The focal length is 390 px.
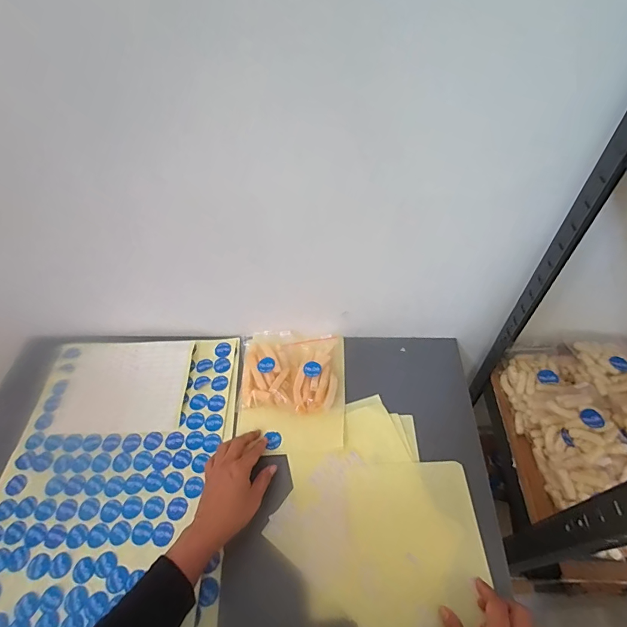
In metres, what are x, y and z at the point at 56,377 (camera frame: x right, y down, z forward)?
(-0.425, 0.105, 0.638)

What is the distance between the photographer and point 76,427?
1.942ft

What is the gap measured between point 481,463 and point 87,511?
0.538 meters

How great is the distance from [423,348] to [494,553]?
29.3 centimetres

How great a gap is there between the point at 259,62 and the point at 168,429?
57.0 cm

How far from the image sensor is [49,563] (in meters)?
0.487

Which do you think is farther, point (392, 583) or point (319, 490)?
point (319, 490)

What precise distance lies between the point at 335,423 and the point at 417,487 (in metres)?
0.137

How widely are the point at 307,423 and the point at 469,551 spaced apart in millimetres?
255

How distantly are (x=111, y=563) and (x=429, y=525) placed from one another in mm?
403

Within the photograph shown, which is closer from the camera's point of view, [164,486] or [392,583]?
[392,583]

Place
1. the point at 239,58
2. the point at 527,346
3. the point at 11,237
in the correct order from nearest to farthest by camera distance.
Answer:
the point at 239,58 → the point at 527,346 → the point at 11,237

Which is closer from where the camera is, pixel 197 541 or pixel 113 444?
pixel 197 541

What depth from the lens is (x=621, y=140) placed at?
0.340 metres

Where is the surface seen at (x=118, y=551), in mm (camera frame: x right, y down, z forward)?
(-248, 302, 491)

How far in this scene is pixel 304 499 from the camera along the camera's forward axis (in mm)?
518

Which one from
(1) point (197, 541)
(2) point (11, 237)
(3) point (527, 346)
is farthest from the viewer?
(2) point (11, 237)

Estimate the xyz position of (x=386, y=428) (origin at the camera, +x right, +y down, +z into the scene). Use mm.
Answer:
(107, 169, 570)

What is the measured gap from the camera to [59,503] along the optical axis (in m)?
0.526

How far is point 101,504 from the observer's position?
52.3 centimetres

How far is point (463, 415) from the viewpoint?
0.570 metres

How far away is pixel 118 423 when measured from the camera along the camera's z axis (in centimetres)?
59.3

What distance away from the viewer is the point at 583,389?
0.554 meters
